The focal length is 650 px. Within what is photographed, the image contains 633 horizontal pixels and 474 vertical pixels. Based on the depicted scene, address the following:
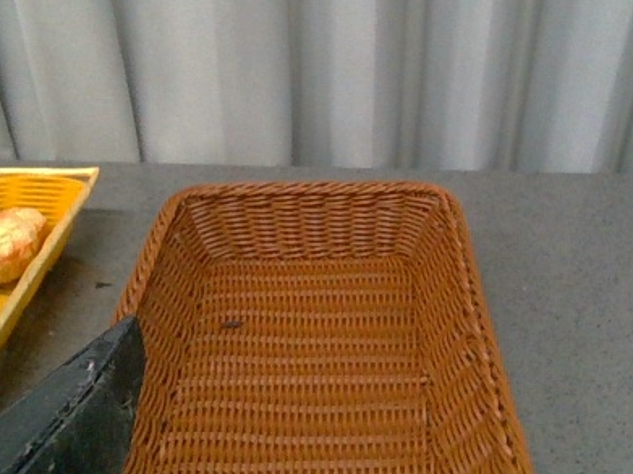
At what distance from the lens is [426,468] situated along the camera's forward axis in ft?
1.29

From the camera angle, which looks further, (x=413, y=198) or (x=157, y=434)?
(x=413, y=198)

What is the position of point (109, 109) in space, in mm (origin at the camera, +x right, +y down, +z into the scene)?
(-223, -138, 695)

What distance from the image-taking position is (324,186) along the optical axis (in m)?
0.55

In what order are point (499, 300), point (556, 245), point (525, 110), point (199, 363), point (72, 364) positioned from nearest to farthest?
point (72, 364) < point (199, 363) < point (499, 300) < point (556, 245) < point (525, 110)

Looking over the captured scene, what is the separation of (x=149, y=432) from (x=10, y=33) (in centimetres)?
47.0

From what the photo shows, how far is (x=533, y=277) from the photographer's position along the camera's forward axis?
557 mm

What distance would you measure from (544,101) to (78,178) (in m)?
0.49

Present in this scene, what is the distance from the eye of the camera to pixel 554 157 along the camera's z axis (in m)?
0.72

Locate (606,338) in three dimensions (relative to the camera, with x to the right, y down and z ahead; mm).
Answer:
(223, 78, 493)

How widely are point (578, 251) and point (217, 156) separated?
0.40 meters

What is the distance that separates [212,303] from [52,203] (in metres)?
0.20

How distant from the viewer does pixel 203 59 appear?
657 millimetres

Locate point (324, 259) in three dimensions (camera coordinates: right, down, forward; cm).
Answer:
(0.8, 1.9, 56.1)

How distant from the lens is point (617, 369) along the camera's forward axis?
46.6 centimetres

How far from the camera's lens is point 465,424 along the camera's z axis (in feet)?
1.25

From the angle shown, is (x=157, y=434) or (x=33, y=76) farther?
(x=33, y=76)

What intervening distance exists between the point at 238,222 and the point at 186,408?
0.18 meters

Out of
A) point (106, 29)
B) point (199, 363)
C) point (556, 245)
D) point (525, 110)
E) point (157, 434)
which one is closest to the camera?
point (157, 434)

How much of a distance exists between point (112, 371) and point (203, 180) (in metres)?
0.63

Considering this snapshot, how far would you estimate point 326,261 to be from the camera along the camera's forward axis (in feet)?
1.83

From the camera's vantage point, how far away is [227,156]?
2.393ft

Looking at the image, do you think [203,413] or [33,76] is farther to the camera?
[33,76]
